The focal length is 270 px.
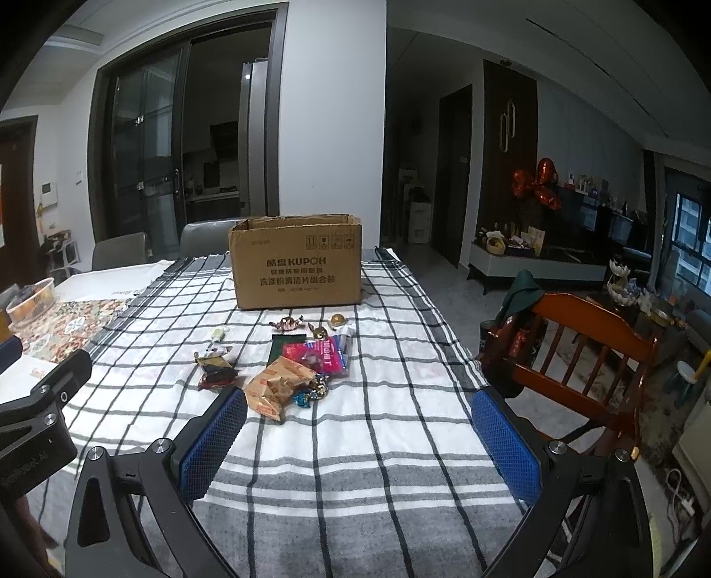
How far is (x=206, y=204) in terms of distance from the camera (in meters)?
3.072

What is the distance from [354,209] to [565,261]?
7.739 ft

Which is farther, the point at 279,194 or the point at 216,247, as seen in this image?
the point at 279,194

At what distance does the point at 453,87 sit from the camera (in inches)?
93.19

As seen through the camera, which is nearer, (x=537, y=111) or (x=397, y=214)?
(x=537, y=111)

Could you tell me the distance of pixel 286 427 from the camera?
0.887 feet

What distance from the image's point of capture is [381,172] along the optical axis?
145.8 cm

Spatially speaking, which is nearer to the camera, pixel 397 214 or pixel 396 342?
pixel 396 342

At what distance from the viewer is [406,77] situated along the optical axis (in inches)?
106.17

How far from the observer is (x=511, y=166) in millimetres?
2124

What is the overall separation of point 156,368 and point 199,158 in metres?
3.985

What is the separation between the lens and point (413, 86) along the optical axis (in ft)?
9.316

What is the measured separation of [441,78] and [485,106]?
1135 mm

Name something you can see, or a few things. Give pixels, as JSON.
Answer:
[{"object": "wooden chair", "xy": [573, 351]}]

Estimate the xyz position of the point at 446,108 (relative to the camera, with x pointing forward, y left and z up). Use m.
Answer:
(2.689, -1.110, 2.520)

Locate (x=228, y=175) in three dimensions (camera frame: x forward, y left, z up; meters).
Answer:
(3.240, 1.850, 1.844)

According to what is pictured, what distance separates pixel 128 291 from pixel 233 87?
144.38 inches

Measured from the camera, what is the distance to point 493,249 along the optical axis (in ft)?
7.031
